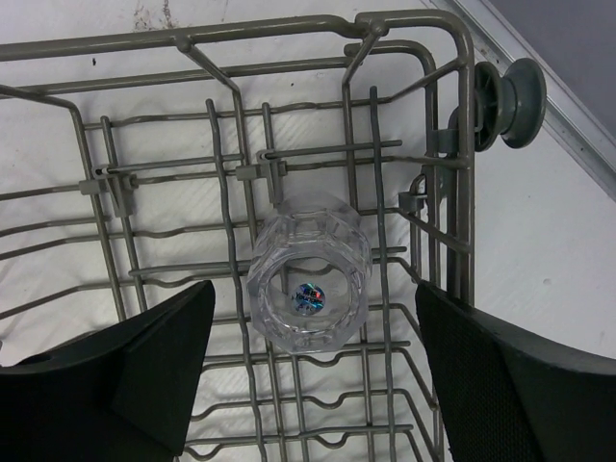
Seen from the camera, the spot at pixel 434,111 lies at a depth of 15.1 cm.
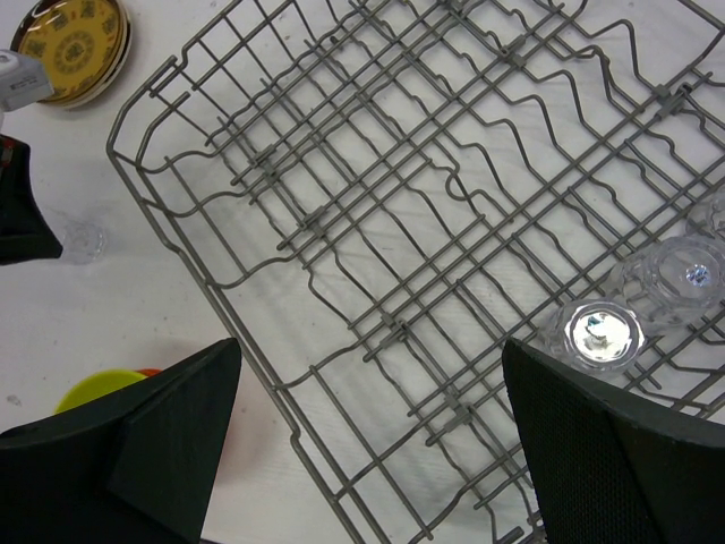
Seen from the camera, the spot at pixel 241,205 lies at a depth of 43.3 cm.
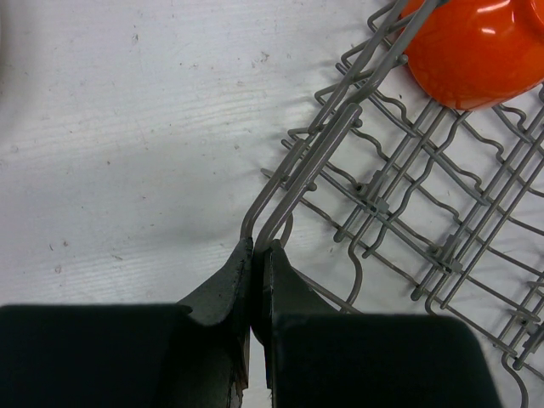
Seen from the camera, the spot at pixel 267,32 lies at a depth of 19.9 cm.
